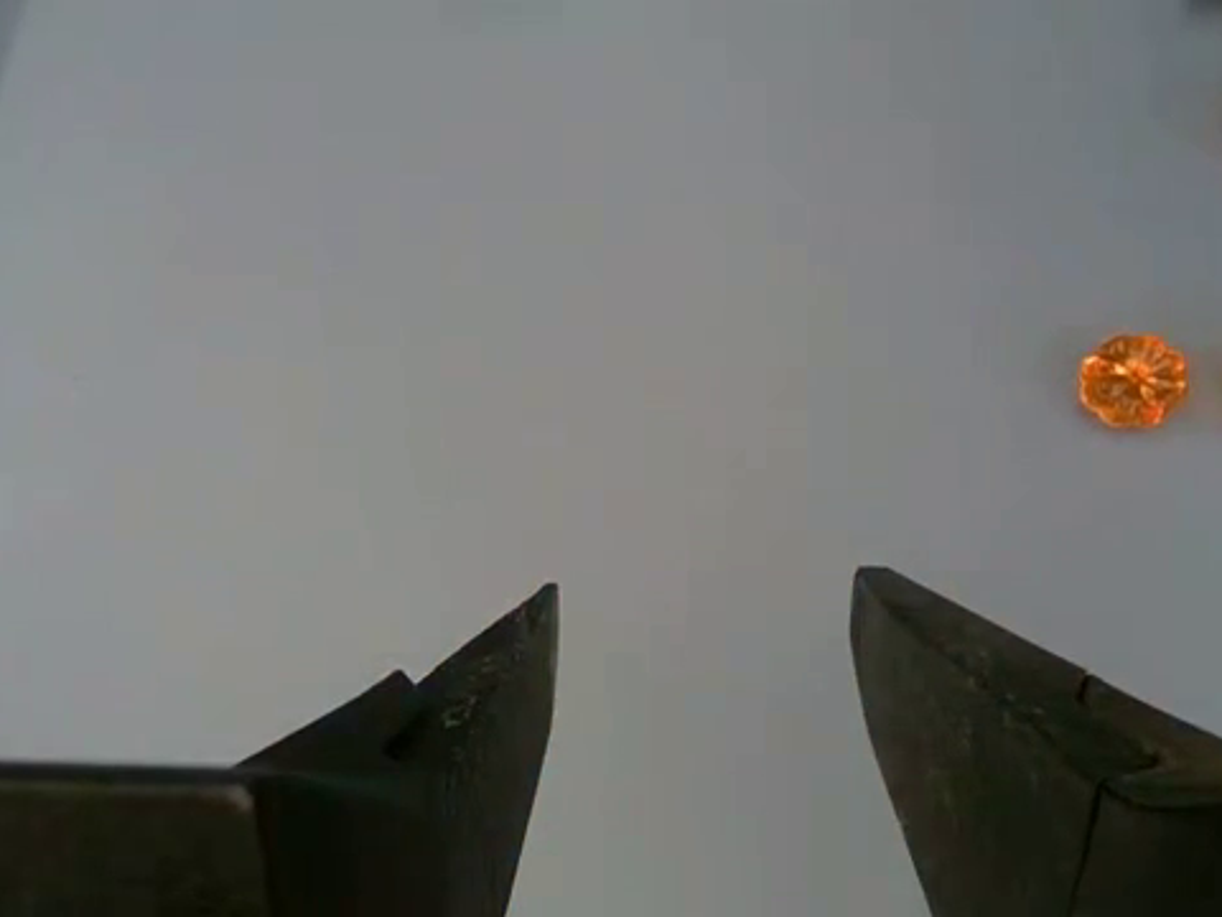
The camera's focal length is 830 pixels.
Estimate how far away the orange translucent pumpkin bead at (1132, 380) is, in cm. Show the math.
Actual size ≈ 2.3 cm
Edge pixels: (1132, 334), (1132, 426)
Apparent size = 426 − 334 = 92 px
Distance = focal length × actual size / apparent size = 830 × 2.3 / 92 = 20.7 cm
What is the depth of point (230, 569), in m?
0.261
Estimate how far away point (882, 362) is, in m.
0.225
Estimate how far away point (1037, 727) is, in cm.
6.5
